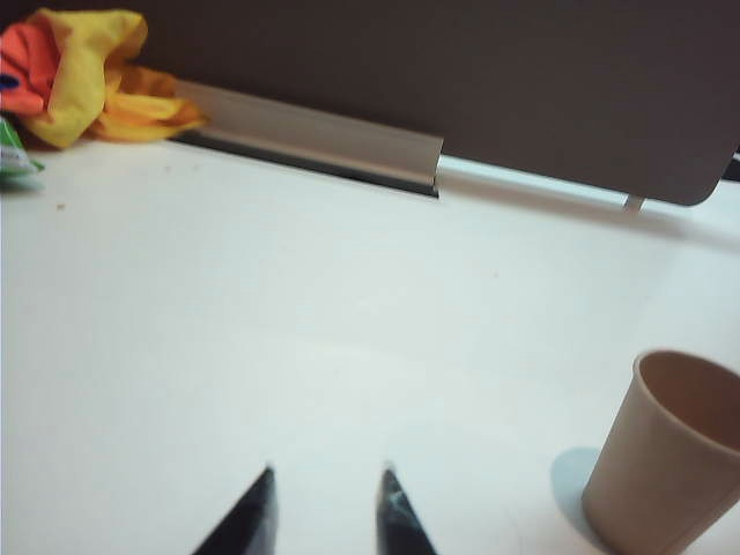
Query: I'm aiming for the brown cup at (665, 457): left or right from here?
Result: right
Query: Depth of the brown cup at (665, 457) from the viewer?
Result: 23.6 centimetres
